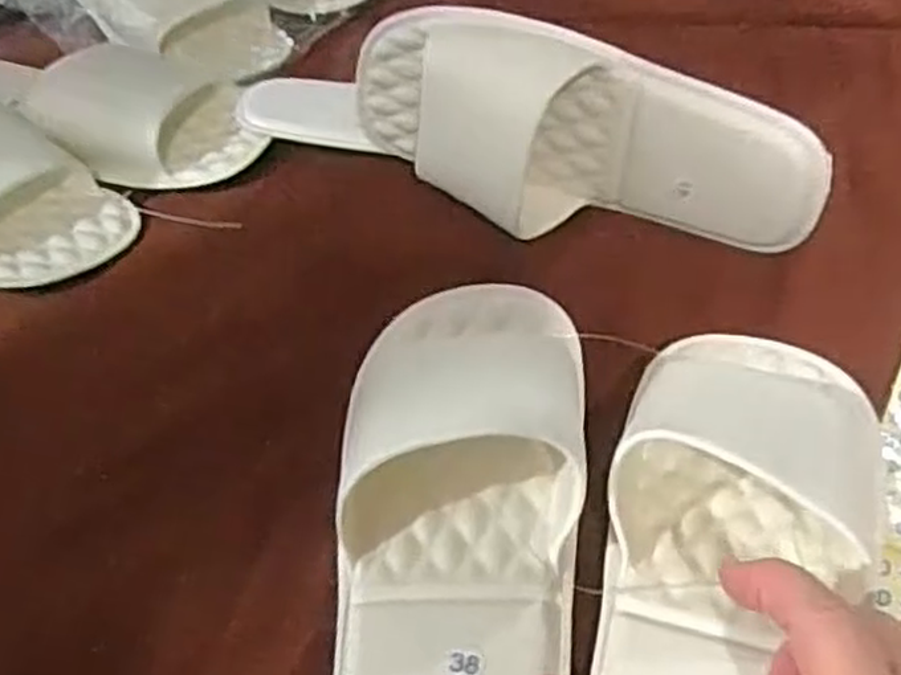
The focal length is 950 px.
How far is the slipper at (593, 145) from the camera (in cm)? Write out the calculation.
Edge pixels: (358, 68), (813, 231)
Real span across the view ≈ 23.9 cm
Apparent span = √((813 − 358)² + (231 − 68)²) = 483 px
Depth = focal length × real span ÷ apparent span = 950 × 23.9 ÷ 483 = 47.0 cm
